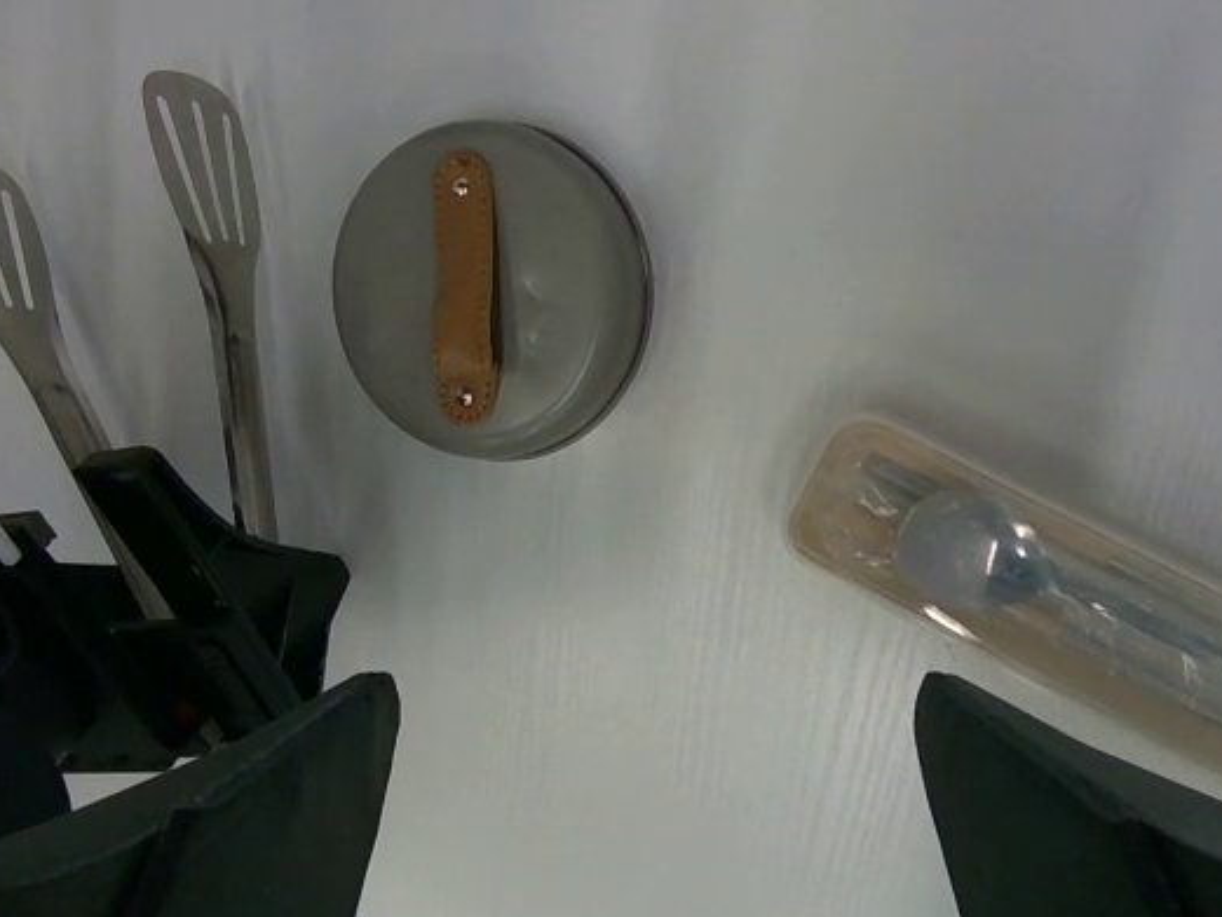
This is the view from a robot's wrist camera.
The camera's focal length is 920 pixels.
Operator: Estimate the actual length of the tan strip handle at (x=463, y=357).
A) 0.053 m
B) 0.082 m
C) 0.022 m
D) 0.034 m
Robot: B
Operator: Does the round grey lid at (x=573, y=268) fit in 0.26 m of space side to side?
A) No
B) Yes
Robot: B
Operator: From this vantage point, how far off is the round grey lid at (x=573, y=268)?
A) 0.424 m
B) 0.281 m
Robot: B
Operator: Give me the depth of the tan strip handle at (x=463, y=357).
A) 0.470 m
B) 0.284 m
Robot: B
